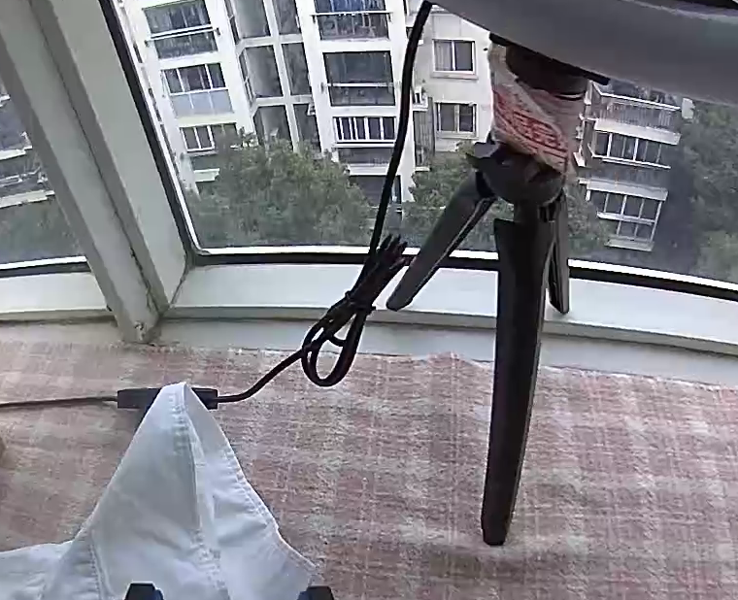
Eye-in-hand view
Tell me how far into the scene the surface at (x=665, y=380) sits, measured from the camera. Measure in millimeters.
Approximately 348mm
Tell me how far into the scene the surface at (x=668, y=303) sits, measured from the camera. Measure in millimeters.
Approximately 377mm
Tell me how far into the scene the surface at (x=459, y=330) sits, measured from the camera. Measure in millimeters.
Approximately 380mm
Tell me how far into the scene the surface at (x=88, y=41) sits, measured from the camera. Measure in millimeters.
Approximately 291mm
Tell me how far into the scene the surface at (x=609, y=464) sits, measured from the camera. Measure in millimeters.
Approximately 304mm
